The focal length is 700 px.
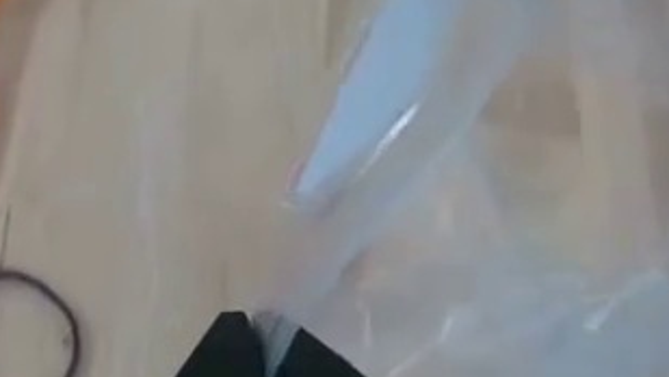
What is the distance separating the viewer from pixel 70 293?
18.0 centimetres

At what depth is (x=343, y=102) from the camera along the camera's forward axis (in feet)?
0.74

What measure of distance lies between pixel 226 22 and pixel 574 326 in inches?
5.46

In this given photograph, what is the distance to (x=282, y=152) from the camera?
214mm

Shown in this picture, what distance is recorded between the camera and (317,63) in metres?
0.23

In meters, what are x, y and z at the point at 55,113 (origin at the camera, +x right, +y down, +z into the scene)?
(-0.082, -0.022, 0.198)

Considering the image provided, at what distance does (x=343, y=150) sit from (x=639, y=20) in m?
0.12

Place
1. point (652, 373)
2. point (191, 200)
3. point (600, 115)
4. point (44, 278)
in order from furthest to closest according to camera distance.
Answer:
point (600, 115) > point (652, 373) > point (191, 200) > point (44, 278)

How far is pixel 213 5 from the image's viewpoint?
8.92 inches

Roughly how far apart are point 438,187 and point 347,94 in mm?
40

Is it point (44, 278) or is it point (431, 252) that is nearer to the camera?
point (44, 278)

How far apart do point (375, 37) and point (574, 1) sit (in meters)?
0.07

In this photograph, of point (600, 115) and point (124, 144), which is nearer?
point (124, 144)

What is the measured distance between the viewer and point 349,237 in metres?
0.21

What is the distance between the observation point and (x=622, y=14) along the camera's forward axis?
0.27m

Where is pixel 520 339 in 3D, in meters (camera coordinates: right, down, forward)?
(0.052, 0.043, 0.213)

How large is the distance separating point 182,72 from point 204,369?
148mm

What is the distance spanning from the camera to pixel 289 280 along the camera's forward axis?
199 millimetres

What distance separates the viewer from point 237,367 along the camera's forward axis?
0.08 metres

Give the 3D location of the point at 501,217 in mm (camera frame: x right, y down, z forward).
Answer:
(48, 9, 223)

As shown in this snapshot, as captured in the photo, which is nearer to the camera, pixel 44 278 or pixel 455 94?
pixel 44 278

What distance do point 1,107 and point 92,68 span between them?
0.097 feet

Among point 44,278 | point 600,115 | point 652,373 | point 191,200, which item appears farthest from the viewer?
point 600,115
